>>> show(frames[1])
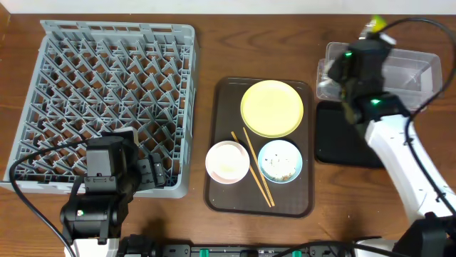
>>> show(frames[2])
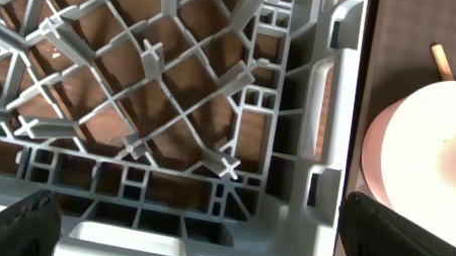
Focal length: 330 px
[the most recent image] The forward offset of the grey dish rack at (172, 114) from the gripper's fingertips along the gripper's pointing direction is 156 mm.
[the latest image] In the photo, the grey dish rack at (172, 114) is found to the left of the gripper.
